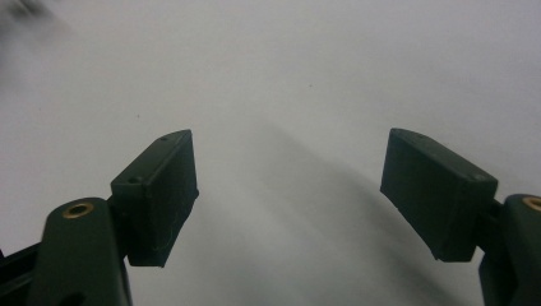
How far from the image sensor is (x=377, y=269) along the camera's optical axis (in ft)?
0.356

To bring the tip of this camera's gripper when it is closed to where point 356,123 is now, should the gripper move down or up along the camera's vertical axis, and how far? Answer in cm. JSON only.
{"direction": "up", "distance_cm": 2.1}

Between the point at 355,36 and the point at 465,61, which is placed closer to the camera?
the point at 465,61

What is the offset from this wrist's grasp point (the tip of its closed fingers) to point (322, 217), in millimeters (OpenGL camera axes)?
(14, -22, -10)

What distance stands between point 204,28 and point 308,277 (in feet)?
0.574

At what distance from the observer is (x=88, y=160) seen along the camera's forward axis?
17.7 centimetres

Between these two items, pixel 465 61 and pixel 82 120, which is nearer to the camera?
pixel 465 61

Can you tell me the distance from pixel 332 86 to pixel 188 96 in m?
0.089

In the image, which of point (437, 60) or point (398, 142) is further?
point (437, 60)

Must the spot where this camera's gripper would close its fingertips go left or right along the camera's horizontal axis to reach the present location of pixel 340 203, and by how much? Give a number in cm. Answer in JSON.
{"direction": "right", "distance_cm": 2.2}

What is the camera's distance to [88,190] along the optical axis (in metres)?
0.167

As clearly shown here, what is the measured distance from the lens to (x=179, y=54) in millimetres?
194

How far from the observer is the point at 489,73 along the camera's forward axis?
0.421 feet

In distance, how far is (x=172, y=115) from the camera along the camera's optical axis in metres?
0.172

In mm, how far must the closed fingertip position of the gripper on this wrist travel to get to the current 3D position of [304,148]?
29

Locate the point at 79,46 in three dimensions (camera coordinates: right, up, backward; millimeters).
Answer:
(-162, 91, -235)

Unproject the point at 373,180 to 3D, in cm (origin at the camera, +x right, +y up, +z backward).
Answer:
(4.6, -1.2, -12.3)

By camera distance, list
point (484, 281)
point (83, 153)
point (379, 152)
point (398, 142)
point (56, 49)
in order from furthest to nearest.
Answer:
point (56, 49) → point (83, 153) → point (379, 152) → point (398, 142) → point (484, 281)

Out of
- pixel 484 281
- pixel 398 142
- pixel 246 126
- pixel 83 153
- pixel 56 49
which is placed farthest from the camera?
pixel 56 49

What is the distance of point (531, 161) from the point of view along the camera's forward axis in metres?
0.109

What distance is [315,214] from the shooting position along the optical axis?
12.4 cm

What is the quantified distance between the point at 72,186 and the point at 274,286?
5.58 inches

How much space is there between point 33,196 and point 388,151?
0.695 feet

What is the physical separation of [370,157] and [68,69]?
9.60 inches

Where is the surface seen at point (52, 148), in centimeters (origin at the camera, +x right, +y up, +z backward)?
(-15.1, 0.3, -19.2)

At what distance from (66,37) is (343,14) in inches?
9.47

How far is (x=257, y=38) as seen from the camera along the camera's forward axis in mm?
179
